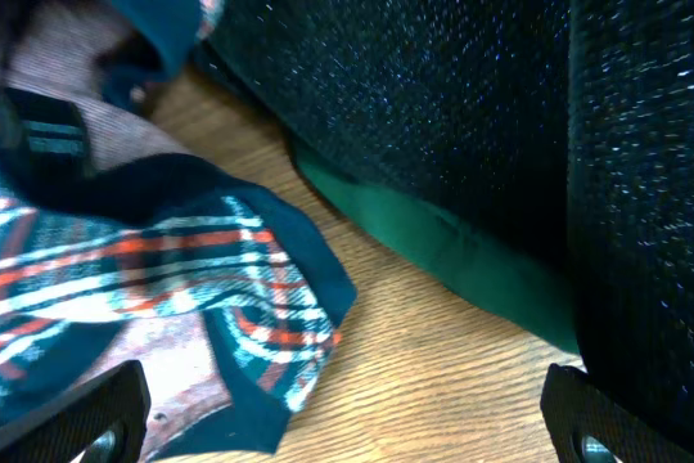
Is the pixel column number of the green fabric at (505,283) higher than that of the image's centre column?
yes

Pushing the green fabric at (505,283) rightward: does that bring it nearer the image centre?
no

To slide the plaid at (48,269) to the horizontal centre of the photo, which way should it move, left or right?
right

